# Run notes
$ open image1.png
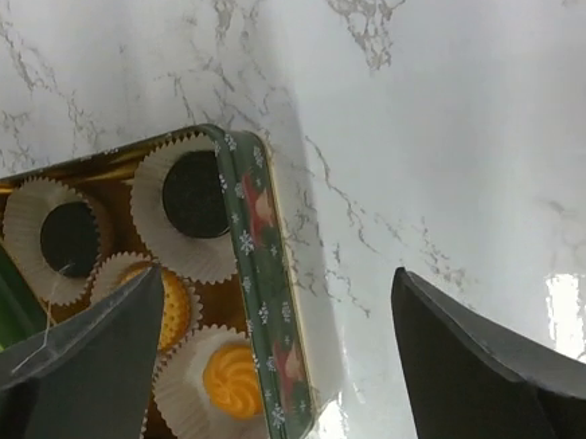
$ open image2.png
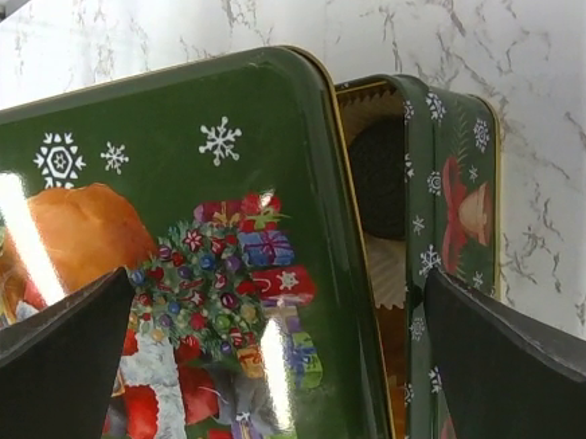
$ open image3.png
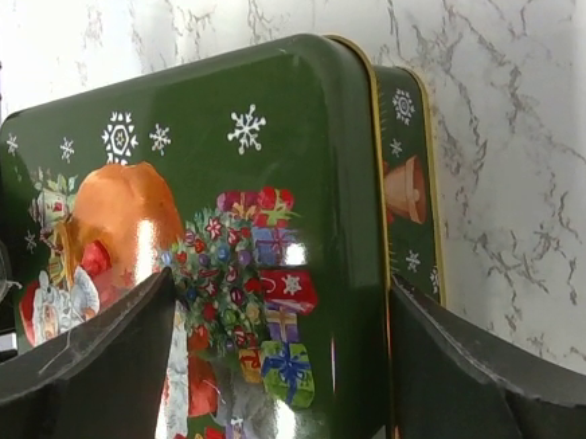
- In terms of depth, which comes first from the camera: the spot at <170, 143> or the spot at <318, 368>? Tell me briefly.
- Going with the spot at <318, 368>.
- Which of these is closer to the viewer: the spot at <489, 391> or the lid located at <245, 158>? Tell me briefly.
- Looks like the spot at <489, 391>.
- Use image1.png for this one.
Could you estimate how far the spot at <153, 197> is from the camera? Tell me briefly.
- Its depth is about 11.3 in.
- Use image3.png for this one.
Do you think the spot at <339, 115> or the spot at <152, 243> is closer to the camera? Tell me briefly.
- The nearer one is the spot at <339, 115>.
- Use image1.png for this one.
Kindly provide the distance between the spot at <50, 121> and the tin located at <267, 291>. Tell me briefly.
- Looks like 7.7 in.
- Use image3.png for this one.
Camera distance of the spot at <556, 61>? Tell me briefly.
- Around 5.7 in.
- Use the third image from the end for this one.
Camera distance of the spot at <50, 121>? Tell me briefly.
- The camera is 13.2 in from the spot at <50, 121>.
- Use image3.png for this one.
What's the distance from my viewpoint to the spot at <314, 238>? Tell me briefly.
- Depth: 4.9 in.
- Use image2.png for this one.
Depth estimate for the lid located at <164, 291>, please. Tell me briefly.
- Depth: 5.9 in.
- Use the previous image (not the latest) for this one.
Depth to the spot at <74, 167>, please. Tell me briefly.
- Roughly 6.1 in from the viewpoint.
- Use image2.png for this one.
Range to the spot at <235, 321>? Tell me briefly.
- About 5.6 in.
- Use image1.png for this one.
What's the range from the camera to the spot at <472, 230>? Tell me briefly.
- Approximately 9.8 in.
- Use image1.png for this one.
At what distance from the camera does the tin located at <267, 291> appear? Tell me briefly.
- Close to 9.9 in.
